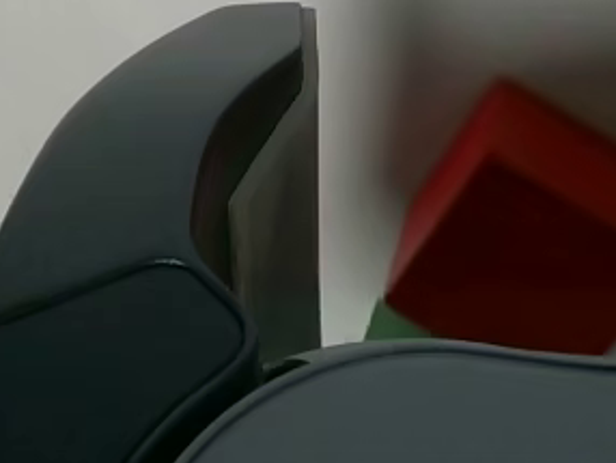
Question: Say the depth of the point at column 365, row 313. Use cm. Roughly is fine.
Answer: It's roughly 21cm from the lens.

Question: Say the depth of the point at column 406, row 97. Use cm. Roughly is fine.
Answer: It's roughly 18cm from the lens.

Question: Say the depth of the point at column 95, row 128. Use cm. Roughly is fine.
Answer: It's roughly 9cm from the lens.

Question: Say the depth of the point at column 52, row 403. Use cm. Roughly is fine.
Answer: It's roughly 7cm from the lens.

Question: Say the depth of the point at column 179, row 330. Use cm. Roughly is fine.
Answer: It's roughly 7cm from the lens.

Question: Say the depth of the point at column 164, row 190. Use cm. Roughly is fine.
Answer: It's roughly 8cm from the lens.

